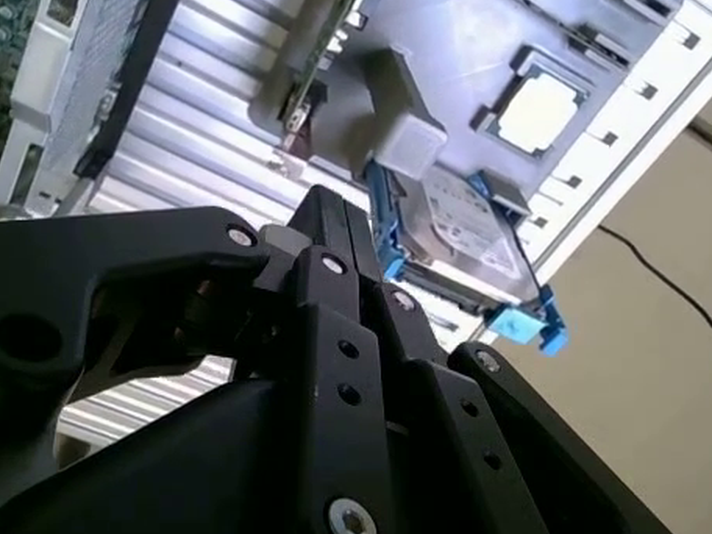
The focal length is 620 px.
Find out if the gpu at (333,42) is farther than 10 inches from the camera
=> Yes
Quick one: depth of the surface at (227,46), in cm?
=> ~40 centimetres
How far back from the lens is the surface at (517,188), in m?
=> ~0.47 metres
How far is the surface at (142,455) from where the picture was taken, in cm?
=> ~7 centimetres
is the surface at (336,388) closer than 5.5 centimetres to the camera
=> No
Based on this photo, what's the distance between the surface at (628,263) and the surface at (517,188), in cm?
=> ~121 centimetres
